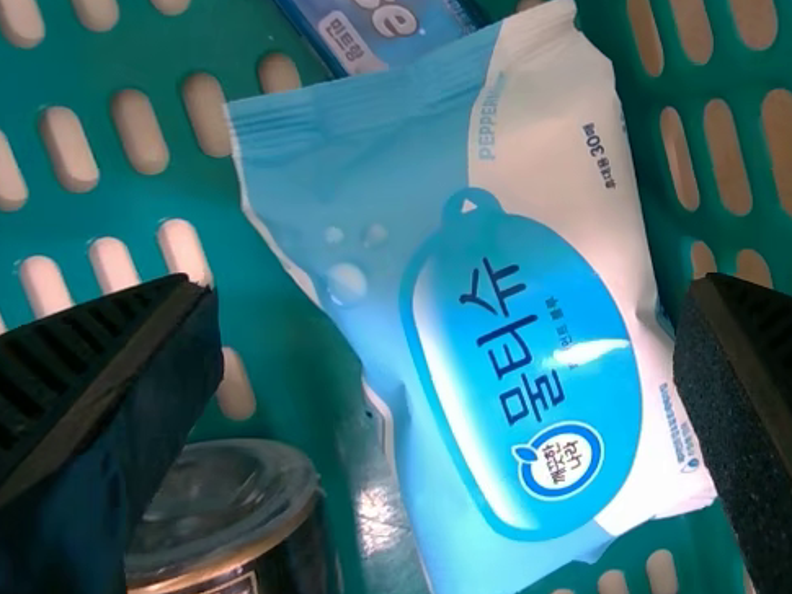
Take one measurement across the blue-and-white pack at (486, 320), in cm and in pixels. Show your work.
Physical size: about 12.1 cm
Edge pixels: (405, 69), (564, 563)
Size in pixels = sqrt((564 - 405)^2 + (563 - 69)^2) = 519 px
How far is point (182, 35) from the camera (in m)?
0.161
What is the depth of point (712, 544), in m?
0.203
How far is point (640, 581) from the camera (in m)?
0.211
